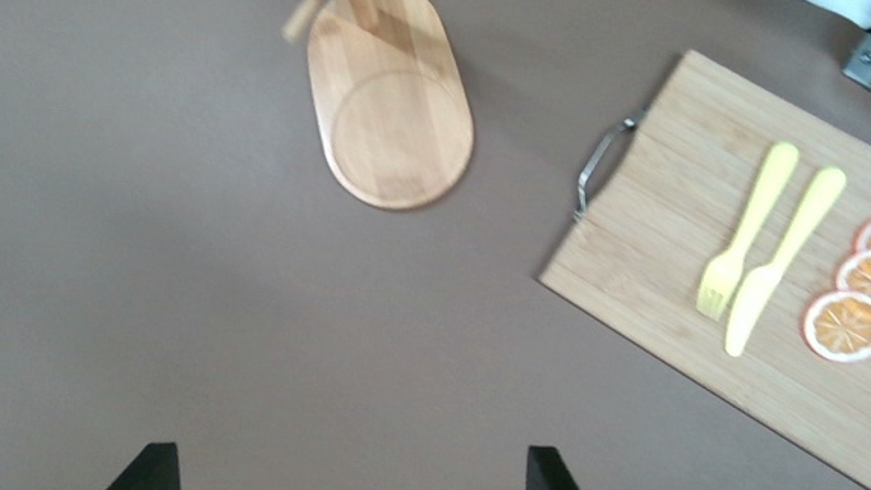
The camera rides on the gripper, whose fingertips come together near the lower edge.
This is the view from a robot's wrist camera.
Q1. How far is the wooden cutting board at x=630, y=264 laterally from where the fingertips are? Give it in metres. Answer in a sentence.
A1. In the left-right direction, the wooden cutting board at x=630, y=264 is displaced from the claw by 0.213 m right.

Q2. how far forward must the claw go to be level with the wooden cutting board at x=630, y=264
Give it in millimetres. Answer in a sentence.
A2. The axial distance from the jaws to the wooden cutting board at x=630, y=264 is 337 mm.

